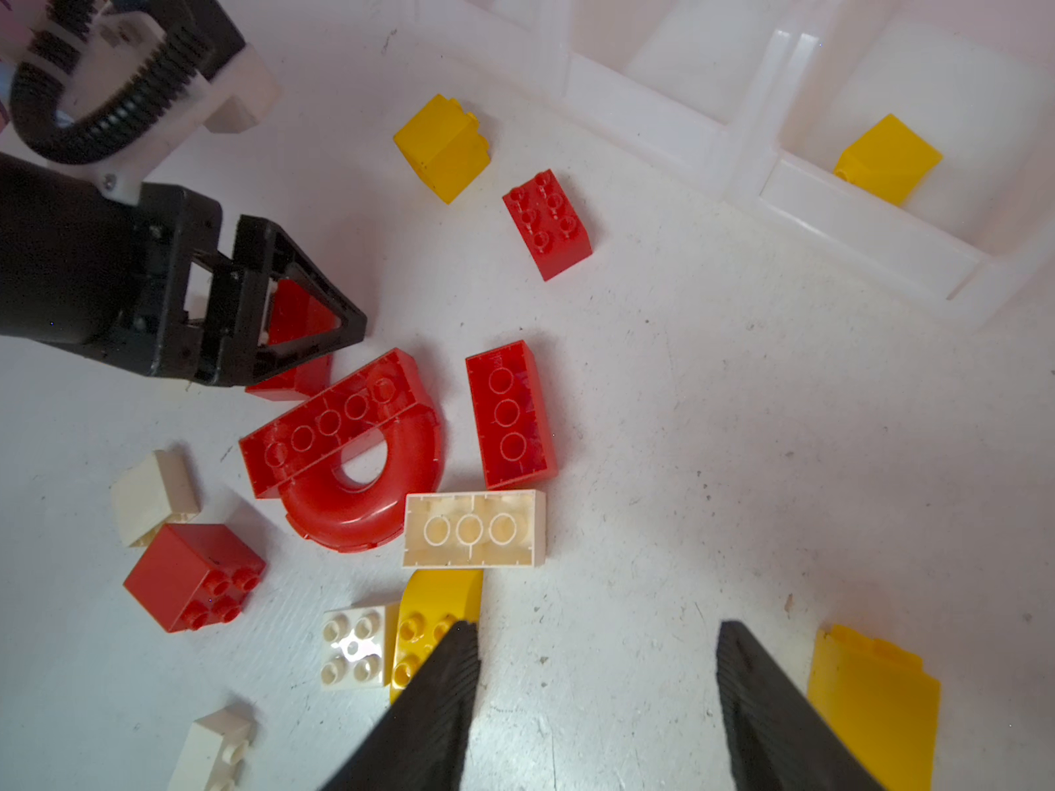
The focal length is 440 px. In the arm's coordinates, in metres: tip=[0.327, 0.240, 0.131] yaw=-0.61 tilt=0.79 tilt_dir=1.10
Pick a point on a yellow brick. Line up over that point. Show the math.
Yellow brick: pixel (885, 163)
Where the gripper would land: (629, 596)
Error right in the image: about 0.124 m
Error up in the image: about 0.180 m
Image right, in the arm's axes = (cos(yaw), sin(yaw)) = (cos(-0.61), sin(-0.61)) = (0.820, -0.573)
Image up, in the arm's axes = (-sin(yaw), cos(yaw)) = (0.573, 0.820)
Move = error right * image right + error up * image up = 0.124 * (0.820, -0.573) + 0.180 * (0.573, 0.820) = (0.205, 0.077) m
Target = tip + move = (0.327, 0.240) + (0.205, 0.077) = (0.532, 0.317) m
Distance to move = sqrt(0.205^2 + 0.077^2) = 0.219 m
Lined up before the move (within 0.02 m)? 0.219 >= 0.02, so no
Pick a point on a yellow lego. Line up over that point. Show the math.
Yellow lego: pixel (441, 144)
Where the gripper would land: (629, 596)
Error right in the image: about -0.104 m
Error up in the image: about 0.227 m
Image right, in the arm's axes = (cos(yaw), sin(yaw)) = (cos(-0.61), sin(-0.61)) = (0.820, -0.573)
Image up, in the arm's axes = (-sin(yaw), cos(yaw)) = (0.573, 0.820)
Move = error right * image right + error up * image up = -0.104 * (0.820, -0.573) + 0.227 * (0.573, 0.820) = (0.045, 0.246) m
Target = tip + move = (0.327, 0.240) + (0.045, 0.246) = (0.372, 0.486) m
Distance to move = sqrt(0.045^2 + 0.246^2) = 0.250 m
Lined up before the move (within 0.02 m)? 0.250 >= 0.02, so no
